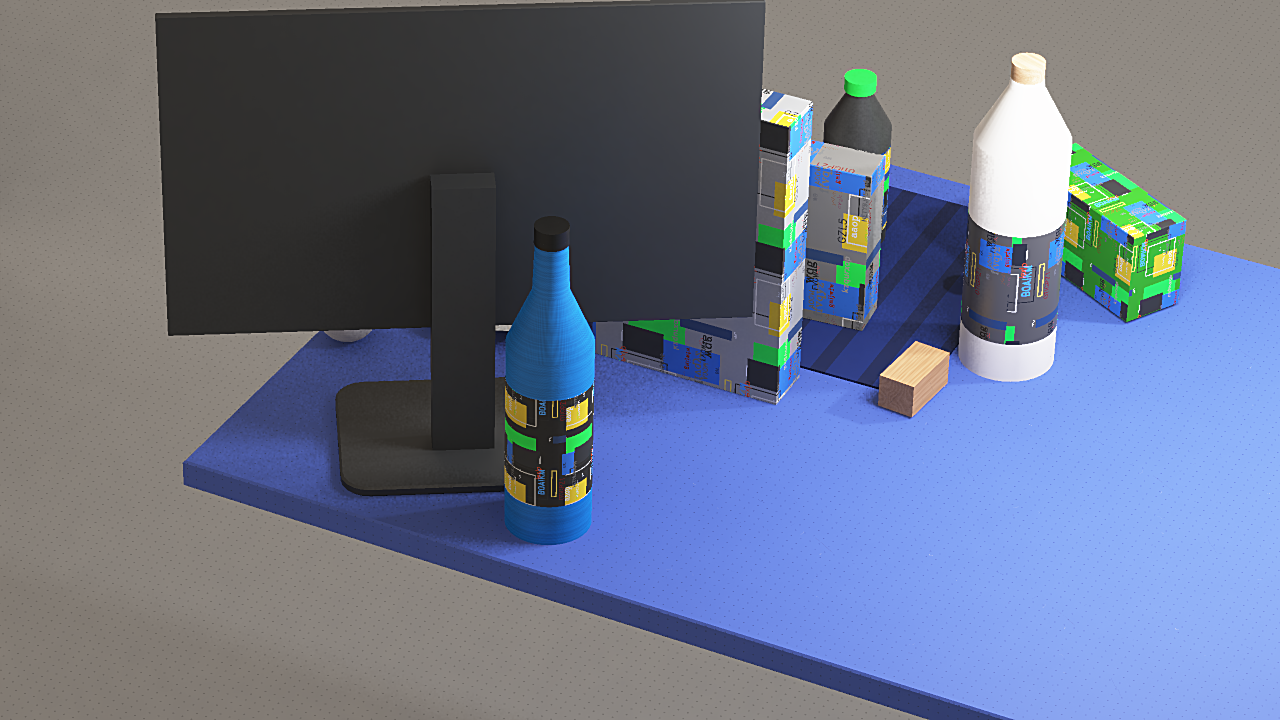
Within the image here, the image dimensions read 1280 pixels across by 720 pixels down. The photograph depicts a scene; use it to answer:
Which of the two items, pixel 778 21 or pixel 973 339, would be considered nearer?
pixel 973 339

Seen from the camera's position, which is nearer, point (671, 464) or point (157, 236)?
point (671, 464)

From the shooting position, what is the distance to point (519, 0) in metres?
6.684

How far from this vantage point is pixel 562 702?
5.317 meters

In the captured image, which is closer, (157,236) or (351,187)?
(351,187)

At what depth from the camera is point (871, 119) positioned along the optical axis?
437.6 cm

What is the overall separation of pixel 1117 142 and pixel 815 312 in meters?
2.129

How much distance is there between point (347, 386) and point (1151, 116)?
2461mm

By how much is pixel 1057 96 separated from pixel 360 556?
1442mm

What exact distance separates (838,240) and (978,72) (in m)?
2.297

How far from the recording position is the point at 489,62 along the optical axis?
395.2 centimetres

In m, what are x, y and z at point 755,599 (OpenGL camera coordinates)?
(0.098, -0.204, -3.975)

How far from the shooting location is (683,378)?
13.964 ft

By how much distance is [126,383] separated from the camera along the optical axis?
584.2 cm

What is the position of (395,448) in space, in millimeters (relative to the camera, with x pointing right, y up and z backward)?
(-216, -78, -4135)

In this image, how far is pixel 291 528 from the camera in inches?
220.06

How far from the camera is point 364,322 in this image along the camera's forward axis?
408.4 cm
